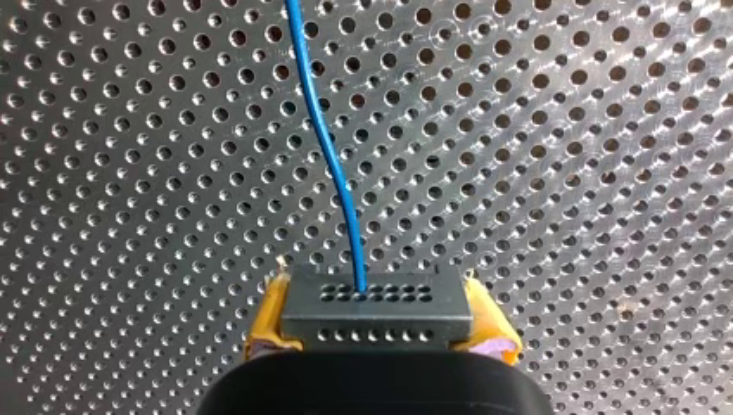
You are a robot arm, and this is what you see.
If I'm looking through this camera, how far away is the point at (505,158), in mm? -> 307 mm or so.
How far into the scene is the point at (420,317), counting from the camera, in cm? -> 11 cm.
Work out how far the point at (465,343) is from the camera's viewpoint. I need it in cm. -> Estimated at 11 cm.
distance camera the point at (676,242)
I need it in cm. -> Roughly 32 cm.
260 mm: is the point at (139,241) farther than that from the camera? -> yes
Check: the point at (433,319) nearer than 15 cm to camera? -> yes
